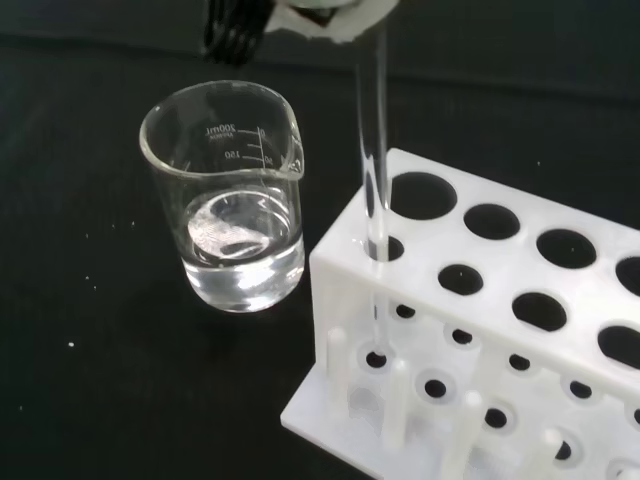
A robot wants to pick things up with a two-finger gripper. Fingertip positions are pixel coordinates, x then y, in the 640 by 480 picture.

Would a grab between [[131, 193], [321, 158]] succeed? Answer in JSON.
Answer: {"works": true}

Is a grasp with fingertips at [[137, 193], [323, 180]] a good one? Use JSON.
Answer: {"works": true}

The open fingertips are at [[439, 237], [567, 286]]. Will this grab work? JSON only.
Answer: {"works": false, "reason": "misses"}

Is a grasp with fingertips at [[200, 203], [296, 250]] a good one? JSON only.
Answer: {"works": false, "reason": "misses"}

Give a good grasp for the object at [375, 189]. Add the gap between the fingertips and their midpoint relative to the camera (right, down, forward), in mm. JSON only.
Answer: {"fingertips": [[331, 221], [418, 223]], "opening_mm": 31, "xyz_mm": [19, -7, 222]}

